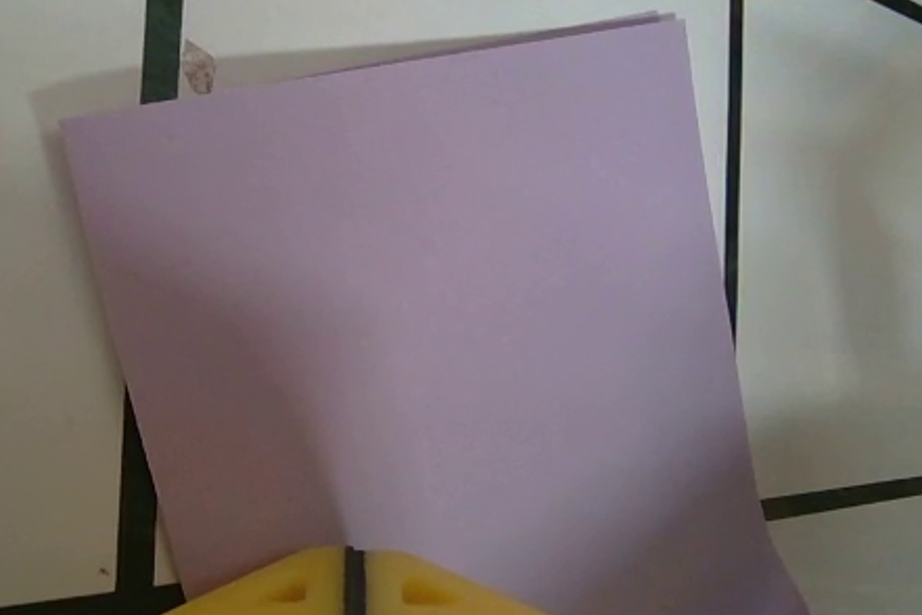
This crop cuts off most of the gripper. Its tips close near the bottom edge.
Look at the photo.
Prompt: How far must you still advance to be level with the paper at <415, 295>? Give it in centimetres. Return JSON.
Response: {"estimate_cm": 2.3}

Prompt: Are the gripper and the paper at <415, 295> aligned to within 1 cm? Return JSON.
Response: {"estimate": false}

